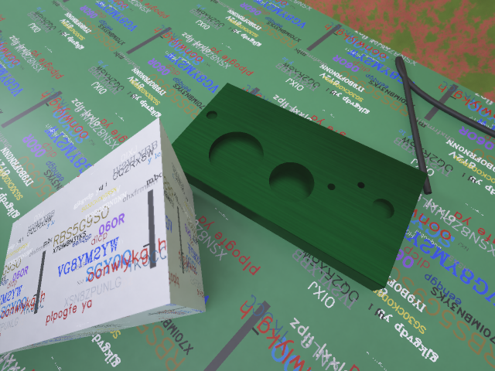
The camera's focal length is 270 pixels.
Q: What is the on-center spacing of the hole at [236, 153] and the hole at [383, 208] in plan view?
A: ~13 cm
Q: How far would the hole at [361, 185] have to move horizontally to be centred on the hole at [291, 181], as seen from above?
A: ~6 cm
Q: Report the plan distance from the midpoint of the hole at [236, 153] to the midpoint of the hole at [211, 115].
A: ~5 cm
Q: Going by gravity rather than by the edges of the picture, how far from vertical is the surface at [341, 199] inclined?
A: ~90 degrees
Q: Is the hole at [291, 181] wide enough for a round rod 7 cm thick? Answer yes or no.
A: no
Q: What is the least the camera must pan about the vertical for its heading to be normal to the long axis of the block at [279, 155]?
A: ~32 degrees
